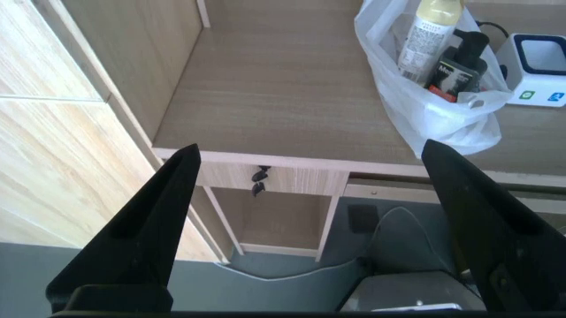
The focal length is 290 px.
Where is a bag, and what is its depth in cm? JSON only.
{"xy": [458, 124], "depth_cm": 37.5}
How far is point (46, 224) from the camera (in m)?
0.785
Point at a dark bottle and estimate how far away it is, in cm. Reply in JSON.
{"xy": [461, 67], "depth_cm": 41.6}
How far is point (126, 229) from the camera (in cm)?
8.6
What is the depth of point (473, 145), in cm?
39.8
